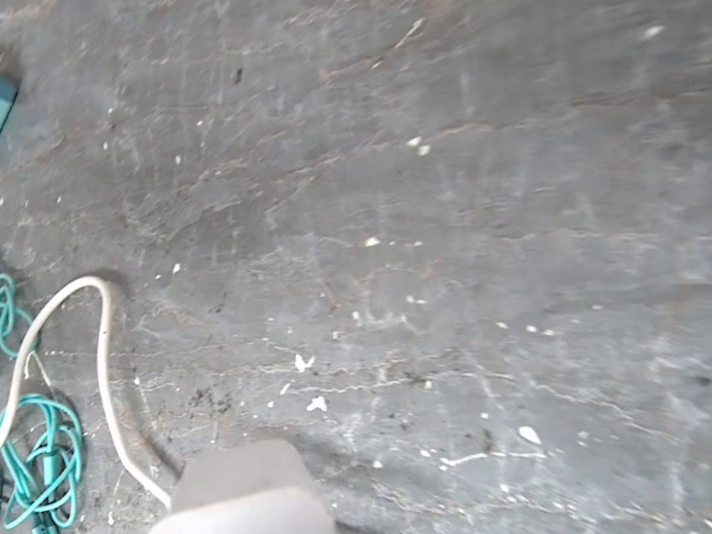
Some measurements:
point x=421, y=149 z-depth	12.4 in.
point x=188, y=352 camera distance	13.9 in.
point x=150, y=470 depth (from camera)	13.8 in.
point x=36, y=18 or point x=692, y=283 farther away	Point x=36, y=18.
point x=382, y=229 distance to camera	12.5 in.
